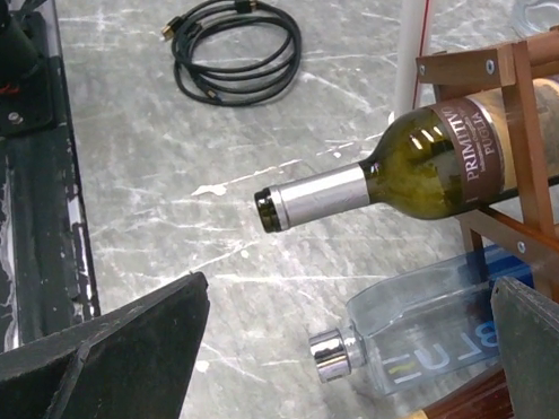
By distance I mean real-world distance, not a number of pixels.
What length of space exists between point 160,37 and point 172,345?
58.4cm

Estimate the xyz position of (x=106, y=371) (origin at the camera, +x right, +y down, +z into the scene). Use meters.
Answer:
(-0.032, 0.031, 0.099)

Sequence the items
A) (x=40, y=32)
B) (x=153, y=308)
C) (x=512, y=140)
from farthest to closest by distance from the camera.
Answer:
(x=40, y=32) → (x=512, y=140) → (x=153, y=308)

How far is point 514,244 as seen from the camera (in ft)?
0.910

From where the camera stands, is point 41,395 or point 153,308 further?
point 153,308

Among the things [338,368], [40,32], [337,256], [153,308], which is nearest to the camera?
[153,308]

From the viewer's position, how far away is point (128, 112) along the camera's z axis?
58.6 centimetres

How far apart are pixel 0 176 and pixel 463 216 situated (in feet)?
1.525

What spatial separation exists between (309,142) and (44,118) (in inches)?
11.38

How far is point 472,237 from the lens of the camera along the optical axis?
36.4 cm

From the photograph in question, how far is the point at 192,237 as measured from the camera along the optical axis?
486 mm

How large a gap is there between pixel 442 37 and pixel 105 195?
0.426 m

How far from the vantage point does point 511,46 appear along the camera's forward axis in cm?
24.1

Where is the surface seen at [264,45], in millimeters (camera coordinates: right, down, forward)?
(-15, -199, 615)

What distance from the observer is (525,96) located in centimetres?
24.5

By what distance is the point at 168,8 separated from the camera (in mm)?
676

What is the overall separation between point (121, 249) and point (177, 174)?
9.3 cm

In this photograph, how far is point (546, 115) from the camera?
0.280 m

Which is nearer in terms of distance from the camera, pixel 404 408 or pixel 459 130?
pixel 459 130

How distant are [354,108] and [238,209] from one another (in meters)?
0.173

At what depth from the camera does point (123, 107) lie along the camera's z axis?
23.21 inches

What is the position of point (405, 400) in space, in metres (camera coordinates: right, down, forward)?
(0.101, 0.154, 0.377)
